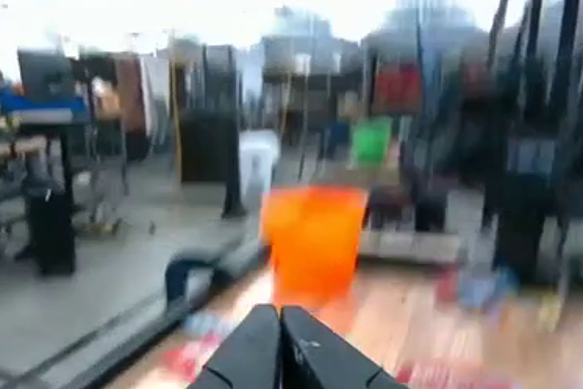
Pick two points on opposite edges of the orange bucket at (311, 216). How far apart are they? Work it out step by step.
Actual size ≈ 12.1 cm
Opposite edges: (271, 245), (358, 245)
Apparent size = 358 - 271 = 87 px
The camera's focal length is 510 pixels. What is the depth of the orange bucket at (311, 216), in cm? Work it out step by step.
Depth = focal length * actual size / apparent size = 510 * 12.1 / 87 = 70.9 cm
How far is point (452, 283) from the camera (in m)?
0.686
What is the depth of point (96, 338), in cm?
253.1
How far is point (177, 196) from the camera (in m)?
5.521
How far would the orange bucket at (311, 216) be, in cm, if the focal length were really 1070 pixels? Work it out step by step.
Depth = focal length * actual size / apparent size = 1070 * 12.1 / 87 = 148.8 cm
